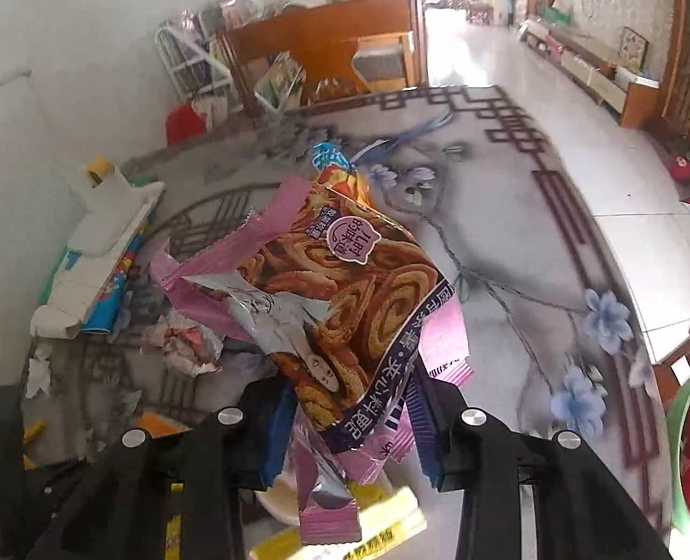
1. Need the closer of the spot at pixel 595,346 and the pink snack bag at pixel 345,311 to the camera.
pink snack bag at pixel 345,311
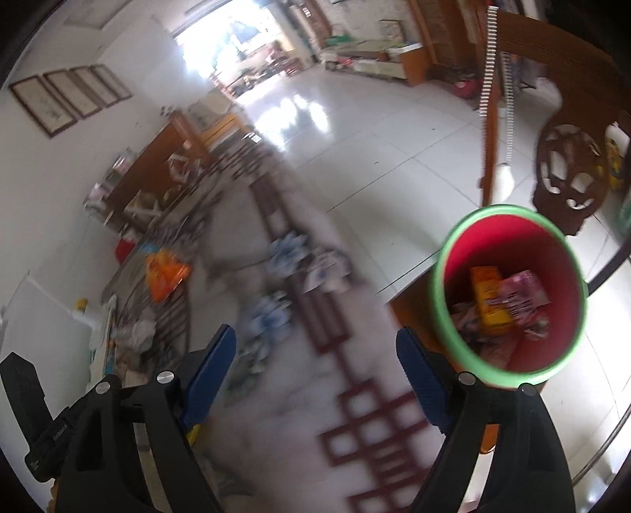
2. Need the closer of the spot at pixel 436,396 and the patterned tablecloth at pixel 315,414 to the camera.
spot at pixel 436,396
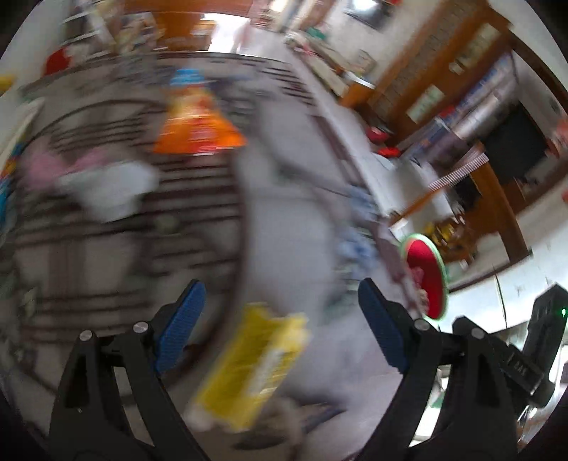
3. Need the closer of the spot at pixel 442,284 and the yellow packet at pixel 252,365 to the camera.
yellow packet at pixel 252,365
